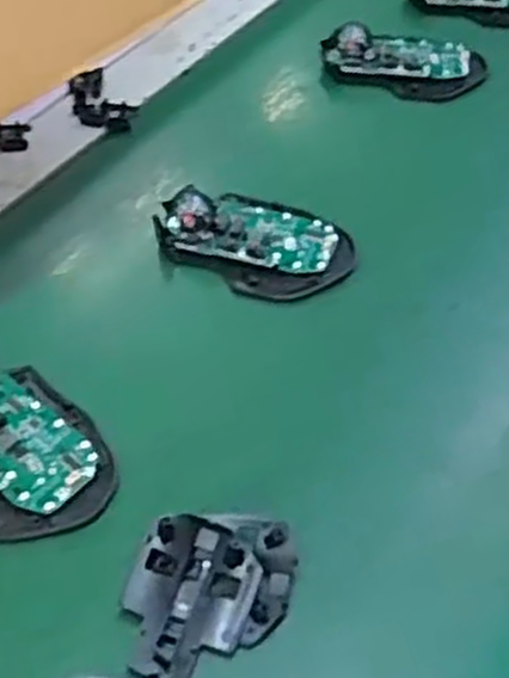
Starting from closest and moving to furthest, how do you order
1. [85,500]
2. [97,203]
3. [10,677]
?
[10,677] → [85,500] → [97,203]

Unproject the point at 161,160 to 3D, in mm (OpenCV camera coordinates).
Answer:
(-61, -117, 598)

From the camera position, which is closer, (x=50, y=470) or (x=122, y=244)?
(x=50, y=470)

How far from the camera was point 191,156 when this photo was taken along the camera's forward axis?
1.974 ft

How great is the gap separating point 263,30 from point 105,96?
0.144 meters

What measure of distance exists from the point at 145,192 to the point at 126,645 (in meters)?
0.293

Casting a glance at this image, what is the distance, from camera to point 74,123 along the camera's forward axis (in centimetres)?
62.0

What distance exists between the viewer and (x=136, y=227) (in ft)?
1.828

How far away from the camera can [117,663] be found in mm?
375

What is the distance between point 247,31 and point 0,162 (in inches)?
9.00

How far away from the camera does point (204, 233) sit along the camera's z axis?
526 millimetres

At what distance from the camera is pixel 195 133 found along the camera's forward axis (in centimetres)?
61.5

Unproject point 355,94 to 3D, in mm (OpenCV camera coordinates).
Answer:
(70, -170, 635)

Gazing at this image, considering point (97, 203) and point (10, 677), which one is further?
point (97, 203)

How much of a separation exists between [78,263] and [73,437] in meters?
0.139

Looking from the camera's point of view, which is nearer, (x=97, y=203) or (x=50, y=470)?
(x=50, y=470)

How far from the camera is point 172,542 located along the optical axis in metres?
0.399

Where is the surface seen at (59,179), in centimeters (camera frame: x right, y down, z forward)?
(-12.6, -10.3, 58.9)

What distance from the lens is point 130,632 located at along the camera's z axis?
1.263ft

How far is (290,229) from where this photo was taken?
1.766ft

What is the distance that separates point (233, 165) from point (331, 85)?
10.3cm

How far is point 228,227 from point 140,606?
231mm

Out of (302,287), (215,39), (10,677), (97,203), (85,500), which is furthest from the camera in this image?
(215,39)
